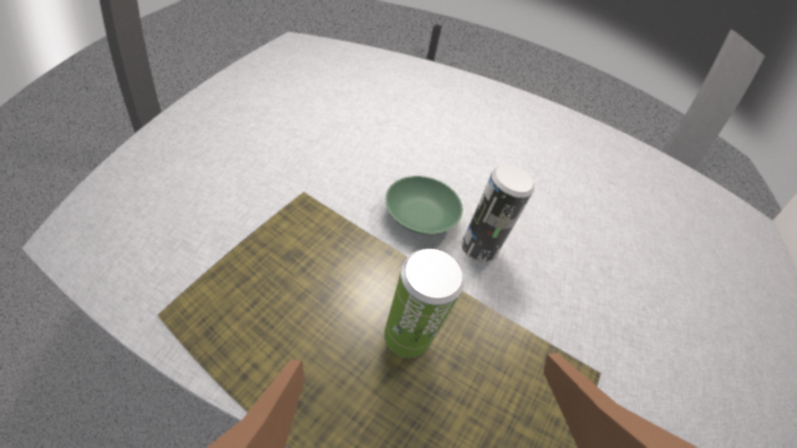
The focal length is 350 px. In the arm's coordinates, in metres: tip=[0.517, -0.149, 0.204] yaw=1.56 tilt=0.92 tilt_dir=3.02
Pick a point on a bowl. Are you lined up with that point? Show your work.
Bowl: pixel (424, 204)
Spot straight below the gripper: (373, 438)
Offset right in the picture ≈ 0.063 m
Offset up in the picture ≈ 0.321 m
Picture right, in the arm's axes = (cos(yaw), sin(yaw)) = (cos(1.56), sin(1.56)) = (0.011, 1.000)
Picture up, in the arm's axes = (-sin(yaw), cos(yaw)) = (-1.000, 0.011)
Move = offset right × picture right + offset up × picture up = 0.063 × (0.011, 1.000) + 0.321 × (-1.000, 0.011) = (-0.320, 0.067) m
Target = tip + move = (0.517, -0.149) + (-0.320, 0.067) = (0.197, -0.082) m
Distance to move = √((-0.320)² + 0.067²) = 0.327 m
Lined up (within 0.02 m)? 0.327 ≥ 0.02, so no
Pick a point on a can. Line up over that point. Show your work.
Can: pixel (422, 301)
Spot straight below the gripper: (373, 438)
Offset right in the picture ≈ 0.024 m
Offset up in the picture ≈ 0.090 m
Picture right, in the arm's axes = (cos(yaw), sin(yaw)) = (cos(1.56), sin(1.56)) = (0.011, 1.000)
Picture up, in the arm's axes = (-sin(yaw), cos(yaw)) = (-1.000, 0.011)
Move = offset right × picture right + offset up × picture up = 0.024 × (0.011, 1.000) + 0.090 × (-1.000, 0.011) = (-0.090, 0.025) m
Target = tip + move = (0.517, -0.149) + (-0.090, 0.025) = (0.427, -0.124) m
Distance to move = √((-0.090)² + 0.025²) = 0.093 m
Lined up already (within 0.02 m)? 0.093 ≥ 0.02, so no
